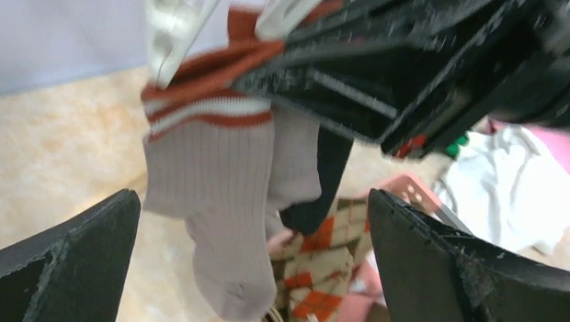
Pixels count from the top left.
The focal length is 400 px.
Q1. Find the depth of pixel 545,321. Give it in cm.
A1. ~6.2 cm

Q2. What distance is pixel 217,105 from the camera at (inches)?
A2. ~7.6 in

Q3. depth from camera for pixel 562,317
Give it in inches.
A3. ~2.3 in

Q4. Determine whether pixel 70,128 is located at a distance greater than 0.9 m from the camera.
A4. No

